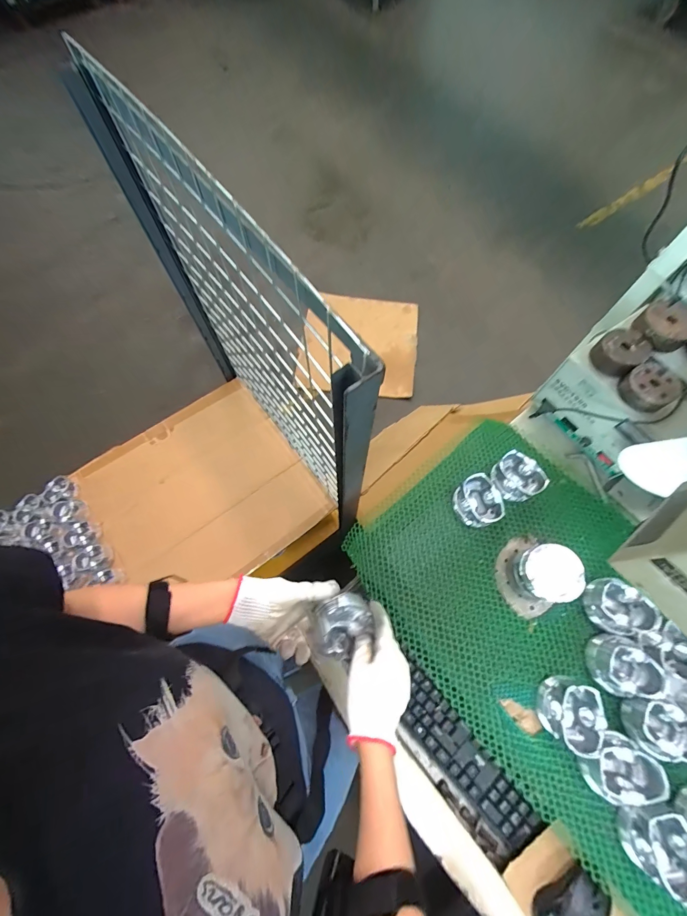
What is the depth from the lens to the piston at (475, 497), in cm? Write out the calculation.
Edges: (465, 479), (496, 523)
Real span parallel to the image plane: about 9.4 cm
Span in the image = sqrt((496 - 465)^2 + (523 - 479)^2) = 54 px
Focal length: about 340 px
Distance from the camera = focal length * real span / span in the image = 340 * 9.4 / 54 = 59.2 cm
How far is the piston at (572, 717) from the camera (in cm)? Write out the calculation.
Edges: (572, 679), (573, 754)
Real span parallel to the image plane: about 10.6 cm
Span in the image = sqrt((573 - 572)^2 + (754 - 679)^2) = 75 px
Distance from the camera = focal length * real span / span in the image = 340 * 10.6 / 75 = 48.1 cm
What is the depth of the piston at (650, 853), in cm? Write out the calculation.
Edges: (671, 808), (671, 897)
Real span parallel to the image plane: about 11.5 cm
Span in the image = 897 - 808 = 89 px
Distance from the camera = focal length * real span / span in the image = 340 * 11.5 / 89 = 43.9 cm
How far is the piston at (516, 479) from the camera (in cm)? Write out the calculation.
Edges: (507, 452), (535, 496)
Real span parallel to the image plane: about 9.4 cm
Span in the image = sqrt((535 - 507)^2 + (496 - 452)^2) = 52 px
Distance from the camera = focal length * real span / span in the image = 340 * 9.4 / 52 = 61.5 cm
